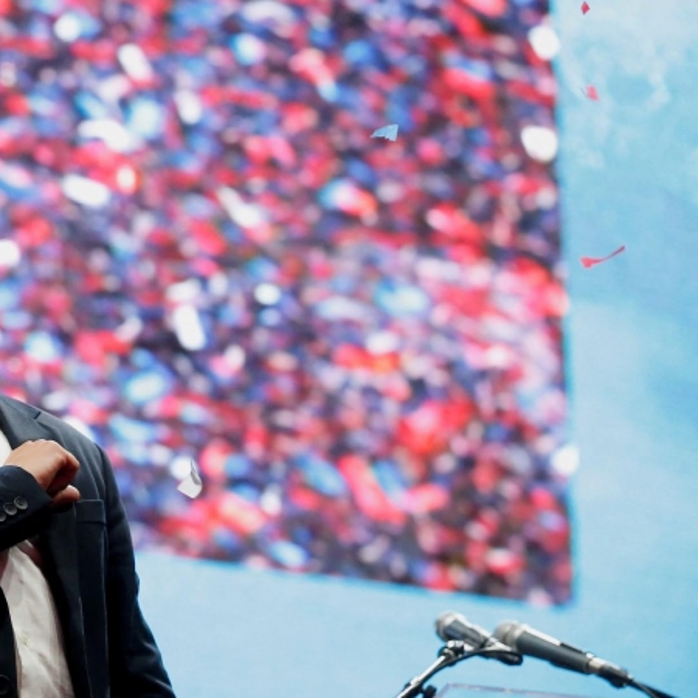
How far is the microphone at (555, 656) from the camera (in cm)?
683.2
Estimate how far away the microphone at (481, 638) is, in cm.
692.6
